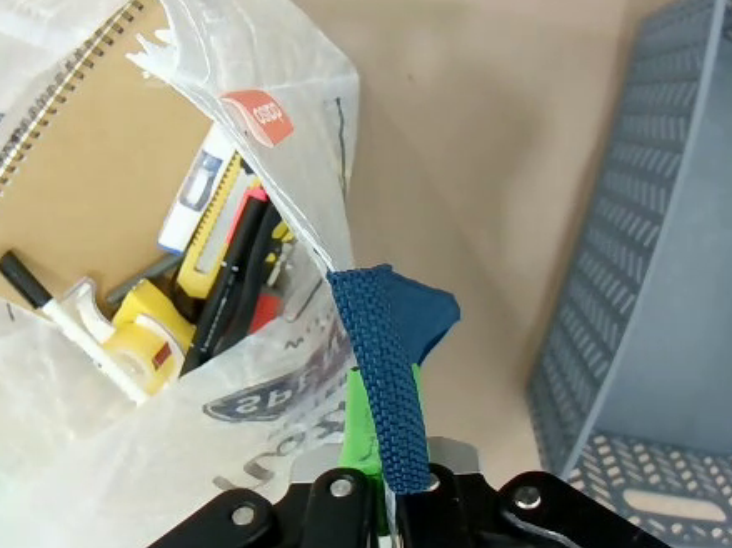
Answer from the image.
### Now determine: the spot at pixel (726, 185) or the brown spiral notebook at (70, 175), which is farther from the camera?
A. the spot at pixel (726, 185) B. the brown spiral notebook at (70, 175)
A.

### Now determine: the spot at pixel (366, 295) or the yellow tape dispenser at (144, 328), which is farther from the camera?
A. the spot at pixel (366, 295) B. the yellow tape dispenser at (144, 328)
B.

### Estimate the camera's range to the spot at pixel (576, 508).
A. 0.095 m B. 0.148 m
A.

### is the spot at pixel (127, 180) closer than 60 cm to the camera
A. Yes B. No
A.

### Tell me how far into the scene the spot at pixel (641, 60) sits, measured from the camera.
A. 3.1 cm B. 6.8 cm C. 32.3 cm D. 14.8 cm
C.

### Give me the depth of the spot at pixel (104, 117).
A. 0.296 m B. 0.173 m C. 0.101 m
A.

